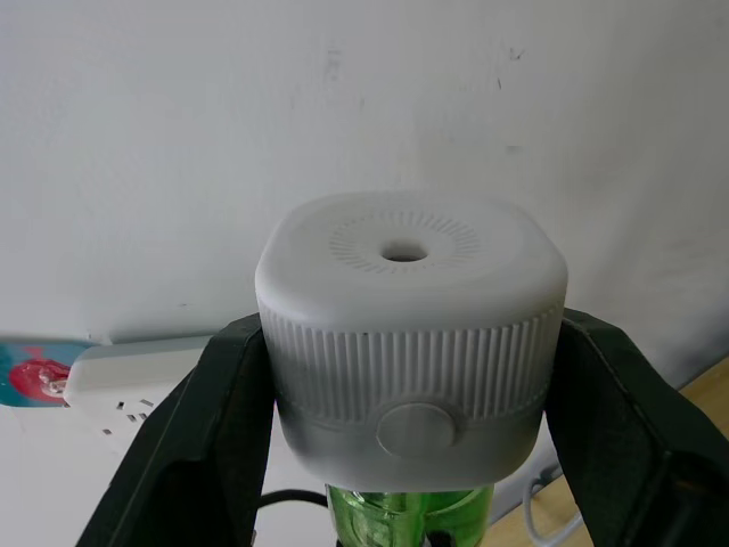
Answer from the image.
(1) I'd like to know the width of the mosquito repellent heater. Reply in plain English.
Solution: About 0.049 m.
